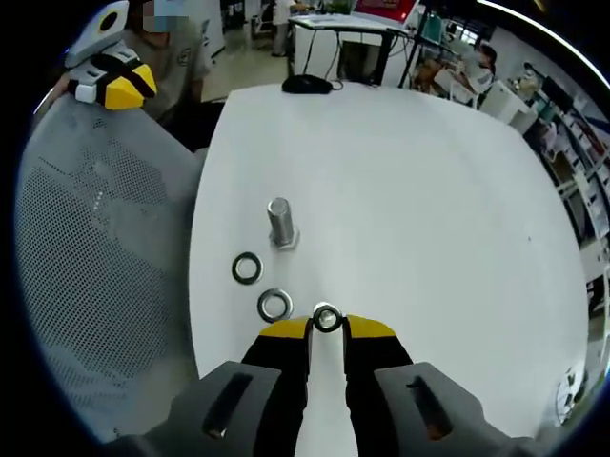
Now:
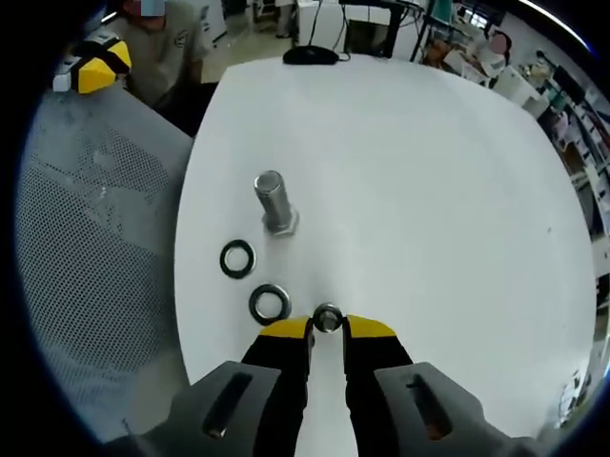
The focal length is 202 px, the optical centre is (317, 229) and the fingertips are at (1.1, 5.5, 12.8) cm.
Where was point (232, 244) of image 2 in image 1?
[242, 255]
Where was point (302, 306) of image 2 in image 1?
[303, 307]
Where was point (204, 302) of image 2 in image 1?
[216, 305]
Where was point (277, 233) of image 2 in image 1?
[281, 247]
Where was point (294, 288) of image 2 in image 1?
[297, 293]
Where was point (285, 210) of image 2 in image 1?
[289, 229]
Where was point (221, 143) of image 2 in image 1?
[229, 167]
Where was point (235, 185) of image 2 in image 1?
[243, 205]
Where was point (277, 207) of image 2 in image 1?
[283, 226]
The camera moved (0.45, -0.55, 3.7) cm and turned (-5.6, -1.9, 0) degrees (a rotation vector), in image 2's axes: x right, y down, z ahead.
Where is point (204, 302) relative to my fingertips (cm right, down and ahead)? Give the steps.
In image 1: (216, 305)
Lens distortion: too large to triangulate
Depth ≈ 15.8 cm
Right of the camera ≈ -10.6 cm
Down from the camera ≈ 6.8 cm
From the fingertips = (right, down, depth) - fingertips = (-10.6, 6.8, 15.8) - (1.1, 5.5, 12.8) = (-11.7, 1.3, 3.0) cm
Between the fingers? no
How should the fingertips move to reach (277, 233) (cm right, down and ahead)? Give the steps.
In image 1: (281, 247)
Lens distortion: small
Corrected for the turn = (281, 247) rotated by (5.6, 1.9, 0) degrees = (288, 227)
Disparity in x = 288 - 277 = 11 px
Pixels from centre = 288 - 317 = -29 px
Depth = (focal length × move right - pixels from centre × move ahead) / disparity = (202 × 0.45 - (-29) × 3.7) / 11 = (90.9 - (-107.3)) / 11 = 198.2 / 11 = 18.0 cm
Right of the camera = (x - centre x) × depth / focal length = (277 - 317) × 18.0 / 202 = -3.6 cm
Down from the camera = (y - centre y) × depth / focal length = (233 - 229) × 18.0 / 202 = 0.4 cm
From the fingertips = (right, down, depth) - fingertips = (-3.6, 0.4, 18.0) - (1.1, 5.5, 12.8) = (-4.7, -5.1, 5.2) cm
Between the fingers? no
